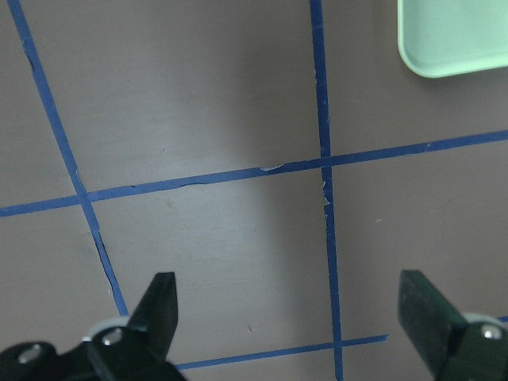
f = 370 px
* **axial distance tip to the light-green tray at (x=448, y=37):** 20 cm
* **TCP line-up move for the light-green tray:** 15 cm to the right, 13 cm up
